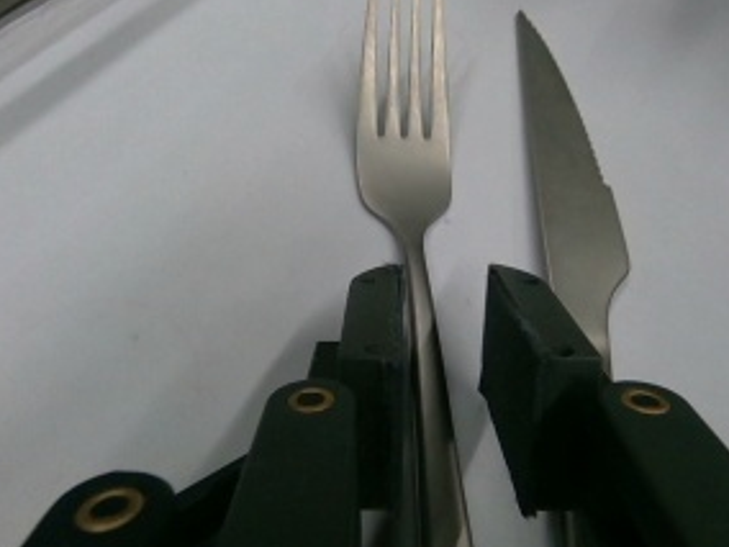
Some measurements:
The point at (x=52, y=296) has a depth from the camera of 4.6in.
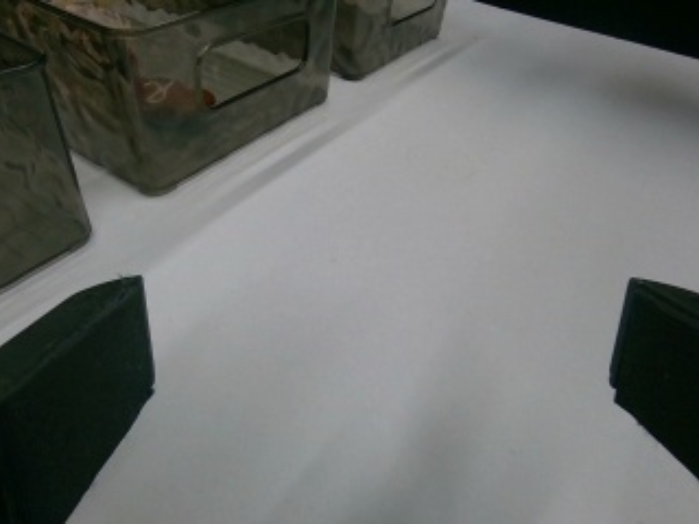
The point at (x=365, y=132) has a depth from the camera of 11.7in.
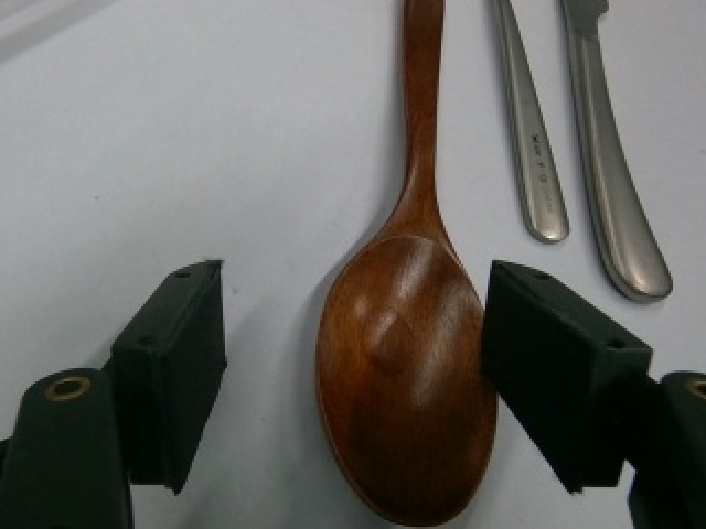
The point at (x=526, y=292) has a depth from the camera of 3.1in.
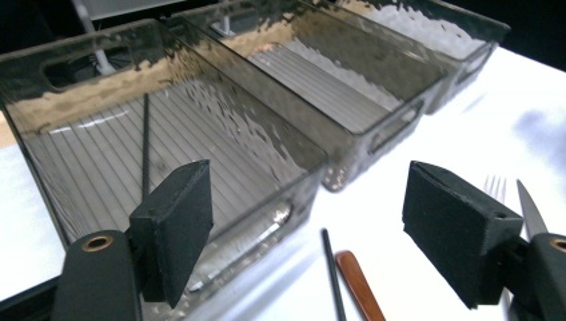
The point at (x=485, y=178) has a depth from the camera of 11.9in.
